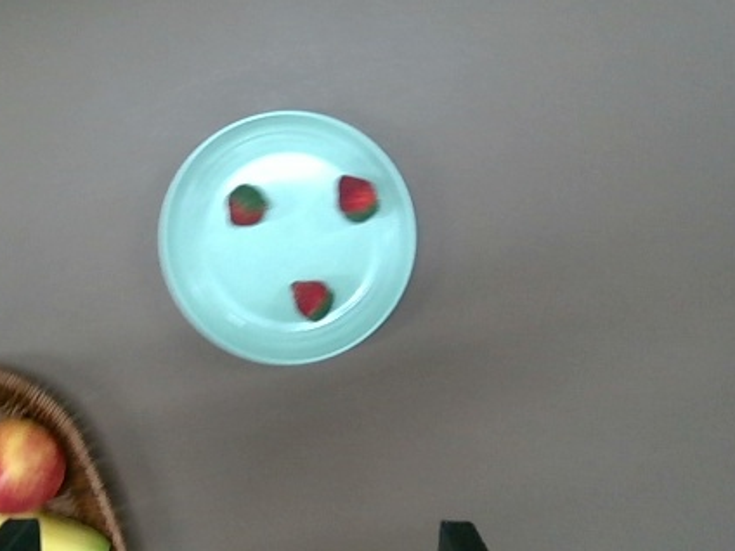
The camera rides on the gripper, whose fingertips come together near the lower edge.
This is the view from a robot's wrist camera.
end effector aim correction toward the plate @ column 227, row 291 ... Left 1.4 in, up 0.8 in.
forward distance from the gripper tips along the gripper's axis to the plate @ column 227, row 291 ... 15.2 in.
